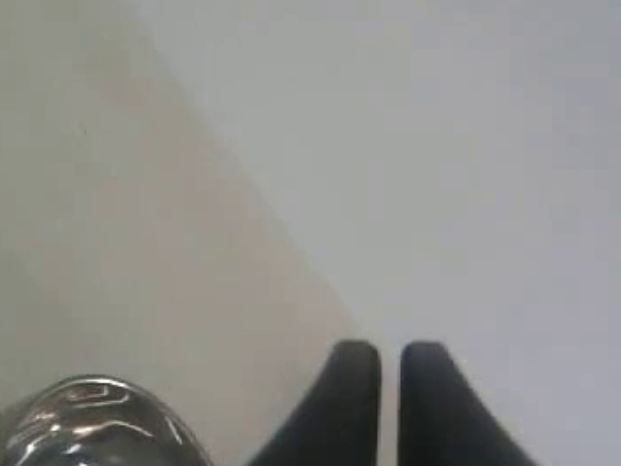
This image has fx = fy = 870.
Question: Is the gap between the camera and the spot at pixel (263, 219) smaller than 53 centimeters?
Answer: No

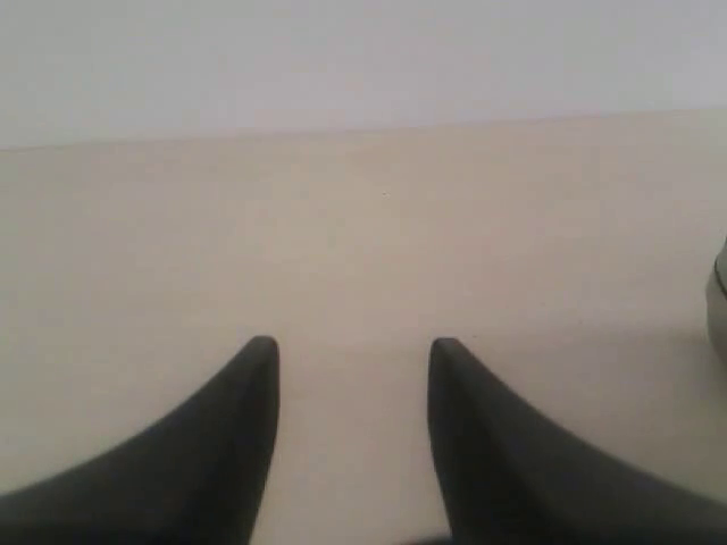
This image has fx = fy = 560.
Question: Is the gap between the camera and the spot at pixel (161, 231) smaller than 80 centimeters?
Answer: Yes

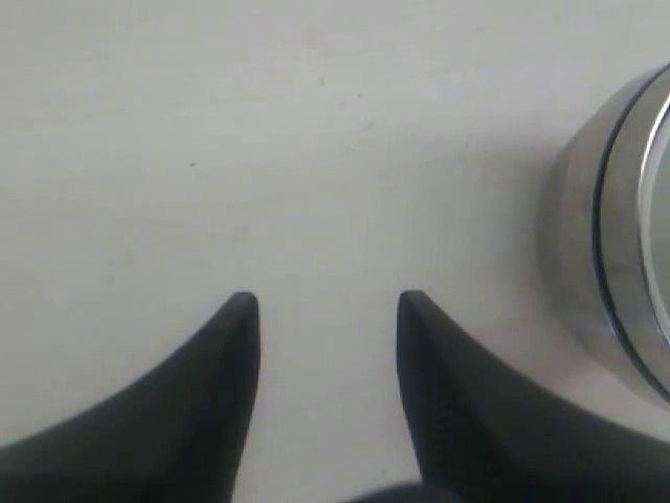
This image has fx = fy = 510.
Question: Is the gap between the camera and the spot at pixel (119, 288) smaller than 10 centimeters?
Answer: No

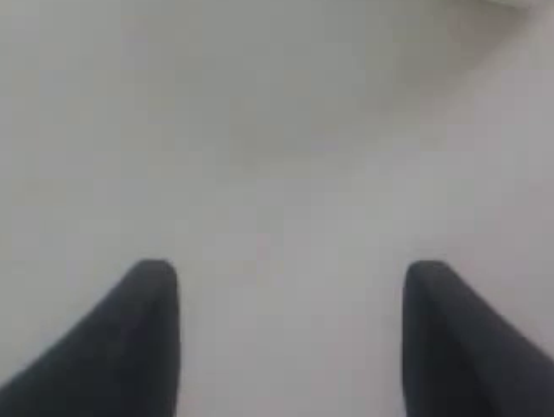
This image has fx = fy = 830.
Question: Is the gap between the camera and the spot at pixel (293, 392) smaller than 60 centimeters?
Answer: Yes

